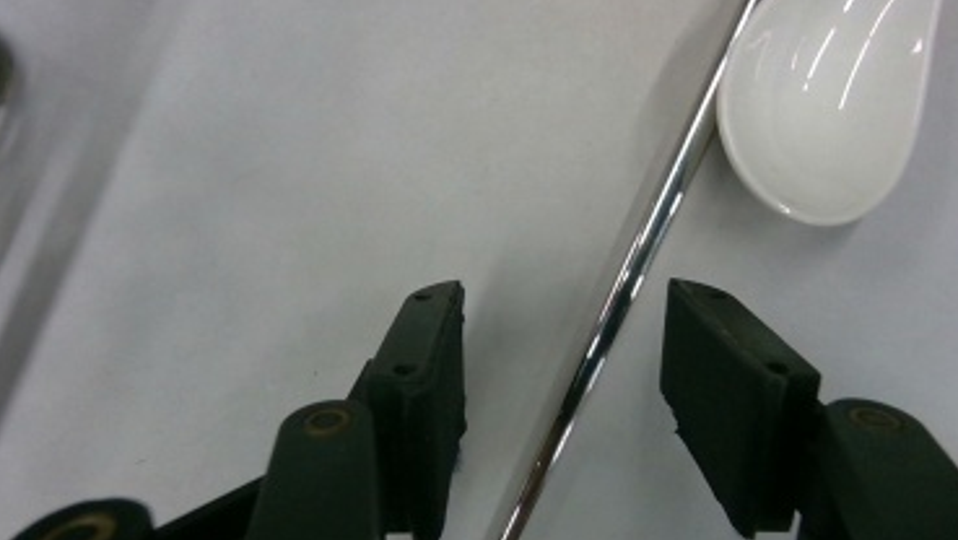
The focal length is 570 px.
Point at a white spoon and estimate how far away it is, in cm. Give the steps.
Position in the image: (829, 58)
Endpoints: (728, 70), (920, 107)
Size in the image = sqrt((920 - 728)^2 + (107 - 70)^2) = 196 px
Real size: about 4.0 cm
Distance = focal length * real size / size in the image = 570 * 4.0 / 196 = 11.6 cm
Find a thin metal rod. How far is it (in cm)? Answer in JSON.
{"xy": [697, 136], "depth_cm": 12.4}
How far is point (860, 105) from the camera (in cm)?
11.1
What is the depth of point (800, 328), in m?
0.128
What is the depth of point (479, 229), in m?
0.125
